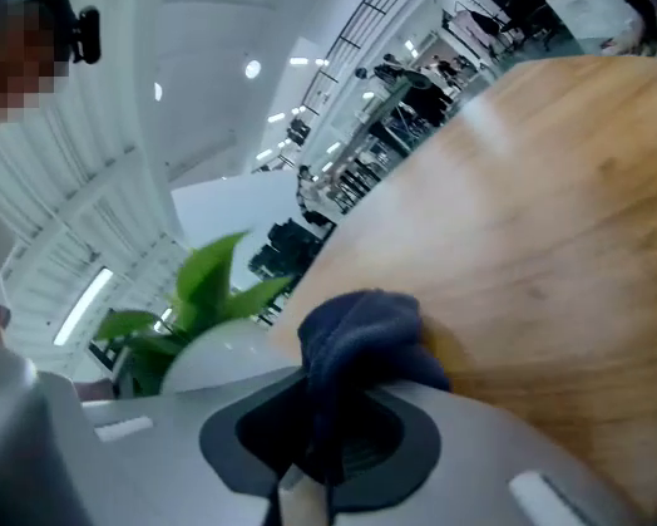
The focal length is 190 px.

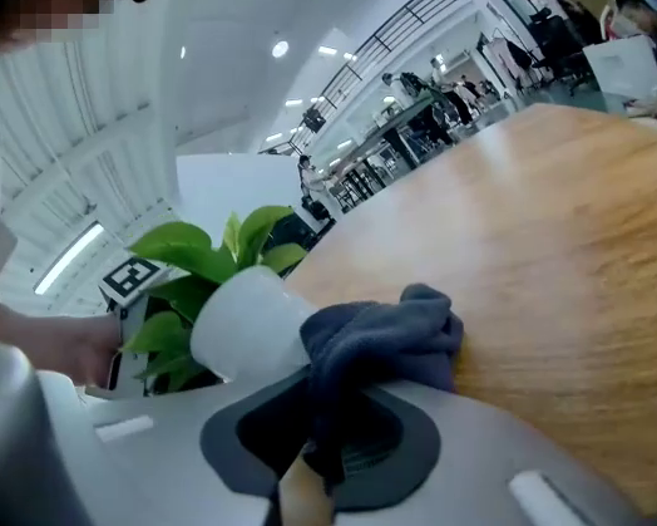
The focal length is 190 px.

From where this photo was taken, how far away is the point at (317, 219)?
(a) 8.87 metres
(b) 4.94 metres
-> (b) 4.94 metres
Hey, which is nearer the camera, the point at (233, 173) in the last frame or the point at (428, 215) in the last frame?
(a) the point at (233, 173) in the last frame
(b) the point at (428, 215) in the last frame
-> (b) the point at (428, 215) in the last frame
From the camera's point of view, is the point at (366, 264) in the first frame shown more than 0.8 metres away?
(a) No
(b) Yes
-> (a) No
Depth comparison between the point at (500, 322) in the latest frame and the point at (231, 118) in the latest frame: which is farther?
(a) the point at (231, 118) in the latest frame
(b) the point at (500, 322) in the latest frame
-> (a) the point at (231, 118) in the latest frame
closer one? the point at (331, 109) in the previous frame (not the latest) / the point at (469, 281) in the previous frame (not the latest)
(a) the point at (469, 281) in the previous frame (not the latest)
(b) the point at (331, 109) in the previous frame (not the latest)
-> (a) the point at (469, 281) in the previous frame (not the latest)
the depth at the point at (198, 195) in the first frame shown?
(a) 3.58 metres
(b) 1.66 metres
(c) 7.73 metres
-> (a) 3.58 metres
